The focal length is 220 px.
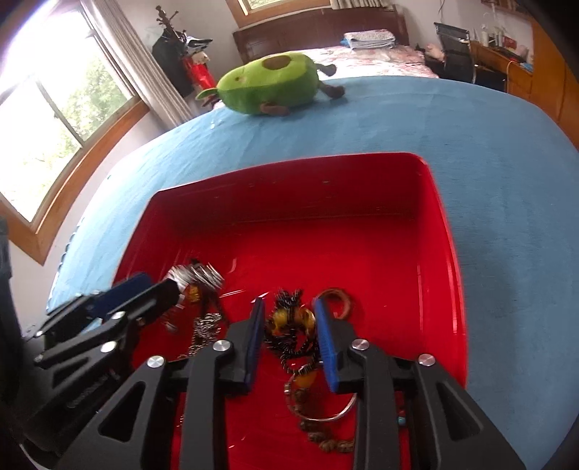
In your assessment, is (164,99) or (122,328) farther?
(164,99)

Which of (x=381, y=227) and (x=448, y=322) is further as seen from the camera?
(x=381, y=227)

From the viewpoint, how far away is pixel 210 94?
33.0 cm

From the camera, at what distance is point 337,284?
0.167 meters

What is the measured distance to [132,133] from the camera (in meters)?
1.250

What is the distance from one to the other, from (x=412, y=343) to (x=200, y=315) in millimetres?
178

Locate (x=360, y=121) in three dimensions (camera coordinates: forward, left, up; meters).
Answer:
(0.260, -0.097, 0.172)

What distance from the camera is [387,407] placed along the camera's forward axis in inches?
1.79

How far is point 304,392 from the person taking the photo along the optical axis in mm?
125

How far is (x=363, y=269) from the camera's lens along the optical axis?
0.166 meters

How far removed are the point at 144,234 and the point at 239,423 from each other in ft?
0.638

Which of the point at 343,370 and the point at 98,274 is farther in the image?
the point at 98,274

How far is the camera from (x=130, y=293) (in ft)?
0.434

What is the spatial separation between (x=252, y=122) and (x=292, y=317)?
0.343 metres

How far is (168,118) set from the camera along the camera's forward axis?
4.706 feet

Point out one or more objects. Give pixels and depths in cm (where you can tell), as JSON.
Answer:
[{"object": "tray", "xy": [308, 203], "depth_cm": 18.3}, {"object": "watch", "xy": [197, 275], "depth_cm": 20.2}, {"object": "wooden ring", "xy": [345, 299]}, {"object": "brown bead bracelet", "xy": [327, 446]}]

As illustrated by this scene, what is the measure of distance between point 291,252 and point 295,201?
0.044m

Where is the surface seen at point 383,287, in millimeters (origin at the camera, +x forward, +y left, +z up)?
(154, -70, -31)
